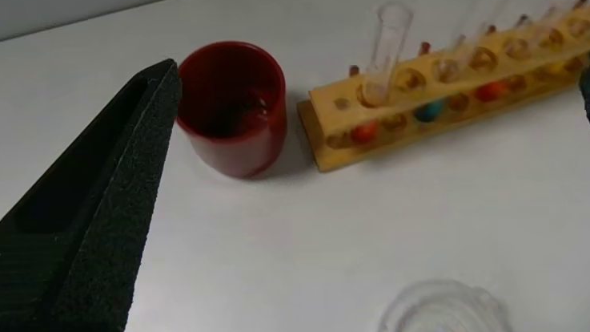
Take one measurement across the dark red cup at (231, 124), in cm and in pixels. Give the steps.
True span ≈ 10.5 cm
Edges: (231, 41), (231, 176)
Span in pixels = 176 − 41 = 135 px
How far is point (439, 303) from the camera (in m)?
0.384
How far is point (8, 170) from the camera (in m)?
0.430
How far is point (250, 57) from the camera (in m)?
0.394
